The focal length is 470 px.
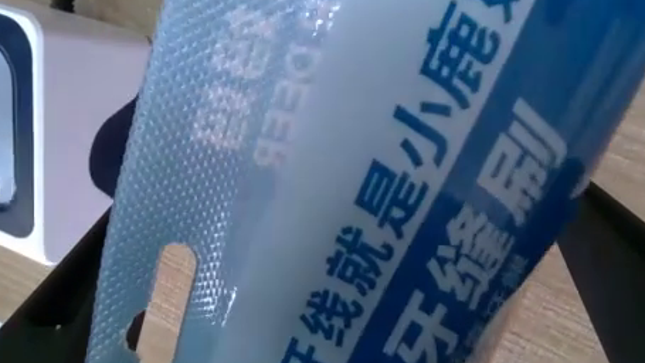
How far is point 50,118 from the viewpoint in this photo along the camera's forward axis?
18.4 centimetres

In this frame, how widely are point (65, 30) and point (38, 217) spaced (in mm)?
78

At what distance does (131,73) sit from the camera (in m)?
0.21

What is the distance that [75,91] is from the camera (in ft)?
0.62

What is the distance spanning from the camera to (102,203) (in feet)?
0.73

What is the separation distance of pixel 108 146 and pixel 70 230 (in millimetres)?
42

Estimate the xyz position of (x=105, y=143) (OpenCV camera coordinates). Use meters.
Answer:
(-0.101, -0.018, 0.214)

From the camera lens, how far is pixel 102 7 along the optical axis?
0.759 ft

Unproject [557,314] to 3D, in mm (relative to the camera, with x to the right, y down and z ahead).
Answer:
(101, 57, 197)

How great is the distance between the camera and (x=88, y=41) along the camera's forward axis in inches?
7.41

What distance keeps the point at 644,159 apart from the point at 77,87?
0.742 ft

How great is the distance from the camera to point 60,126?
0.621ft

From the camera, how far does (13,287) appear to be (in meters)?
0.27

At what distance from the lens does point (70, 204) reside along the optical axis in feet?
0.67

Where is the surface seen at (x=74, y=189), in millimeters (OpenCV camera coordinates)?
(-111, 3, 205)
